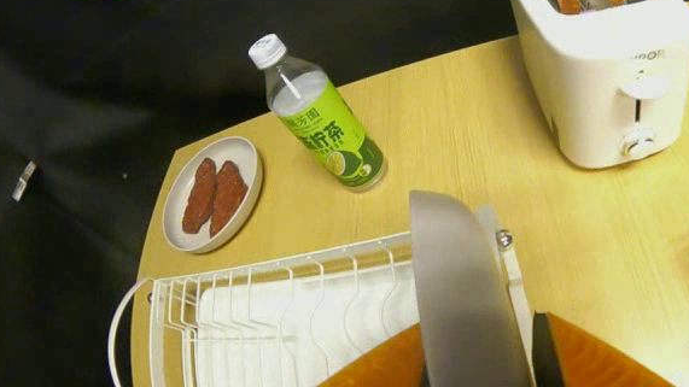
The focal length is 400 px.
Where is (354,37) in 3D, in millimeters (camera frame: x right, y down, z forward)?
(0, -254, 539)

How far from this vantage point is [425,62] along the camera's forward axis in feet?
1.71

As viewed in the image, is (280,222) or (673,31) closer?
(673,31)

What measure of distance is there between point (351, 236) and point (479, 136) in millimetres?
182

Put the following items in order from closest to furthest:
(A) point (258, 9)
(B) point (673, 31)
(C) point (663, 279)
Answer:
(B) point (673, 31), (C) point (663, 279), (A) point (258, 9)

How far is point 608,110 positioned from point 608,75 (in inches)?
1.59

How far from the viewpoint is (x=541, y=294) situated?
27.9 cm

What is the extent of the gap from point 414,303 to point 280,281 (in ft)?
0.49

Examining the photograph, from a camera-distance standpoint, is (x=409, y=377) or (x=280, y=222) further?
(x=280, y=222)

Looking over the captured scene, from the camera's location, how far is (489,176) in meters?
0.37

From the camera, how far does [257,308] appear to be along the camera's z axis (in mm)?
407

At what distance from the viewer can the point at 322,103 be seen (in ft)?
1.08

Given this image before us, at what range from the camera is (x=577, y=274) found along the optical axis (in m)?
0.27

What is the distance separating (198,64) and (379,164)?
374 mm

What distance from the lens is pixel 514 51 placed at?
0.46m

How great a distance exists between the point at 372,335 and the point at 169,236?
33.4 centimetres

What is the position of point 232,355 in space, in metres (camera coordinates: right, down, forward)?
(-0.142, 0.199, 0.395)

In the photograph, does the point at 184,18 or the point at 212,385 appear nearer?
the point at 212,385

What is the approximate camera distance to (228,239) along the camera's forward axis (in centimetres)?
47.8

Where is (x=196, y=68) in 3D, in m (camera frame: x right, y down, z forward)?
(-0.255, -0.210, 0.575)

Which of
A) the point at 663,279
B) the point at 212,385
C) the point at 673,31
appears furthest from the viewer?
the point at 212,385

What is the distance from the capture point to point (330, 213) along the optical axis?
0.43 m

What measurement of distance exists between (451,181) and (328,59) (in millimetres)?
315
